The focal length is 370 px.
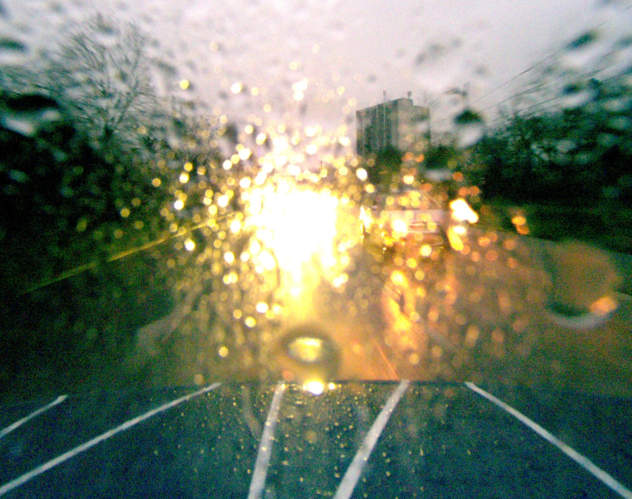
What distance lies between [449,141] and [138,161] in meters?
33.7

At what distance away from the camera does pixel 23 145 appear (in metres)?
13.2

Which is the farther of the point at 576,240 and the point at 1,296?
the point at 576,240

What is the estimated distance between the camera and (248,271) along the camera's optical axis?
8.07 metres

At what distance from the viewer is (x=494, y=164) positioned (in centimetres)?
6018

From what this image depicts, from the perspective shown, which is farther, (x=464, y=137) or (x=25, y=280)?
(x=464, y=137)

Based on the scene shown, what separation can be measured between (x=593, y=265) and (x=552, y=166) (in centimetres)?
5640

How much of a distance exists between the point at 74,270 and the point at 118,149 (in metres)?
18.2

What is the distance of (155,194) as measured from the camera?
2221cm

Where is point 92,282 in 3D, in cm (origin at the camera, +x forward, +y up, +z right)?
(727, -68, -460)

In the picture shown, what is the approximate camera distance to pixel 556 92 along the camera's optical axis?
11.5 m

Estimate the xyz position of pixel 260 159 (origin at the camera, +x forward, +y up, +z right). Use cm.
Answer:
(5598, 1425, -883)

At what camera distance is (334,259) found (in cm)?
922

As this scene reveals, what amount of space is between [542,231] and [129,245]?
1315 cm

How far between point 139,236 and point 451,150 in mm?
38531

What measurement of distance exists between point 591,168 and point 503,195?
412 inches

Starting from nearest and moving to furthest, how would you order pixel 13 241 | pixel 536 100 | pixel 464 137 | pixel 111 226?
pixel 13 241 → pixel 536 100 → pixel 111 226 → pixel 464 137

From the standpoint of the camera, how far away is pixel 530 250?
10.3m

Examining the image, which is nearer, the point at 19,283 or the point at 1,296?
the point at 1,296

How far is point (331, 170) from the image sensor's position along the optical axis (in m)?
60.0

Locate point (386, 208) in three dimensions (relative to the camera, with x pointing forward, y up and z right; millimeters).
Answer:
(9877, 1109, 1829)

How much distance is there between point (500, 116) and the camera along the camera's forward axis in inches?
1332

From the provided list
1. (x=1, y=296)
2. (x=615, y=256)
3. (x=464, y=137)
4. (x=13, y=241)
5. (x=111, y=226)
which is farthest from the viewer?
(x=464, y=137)
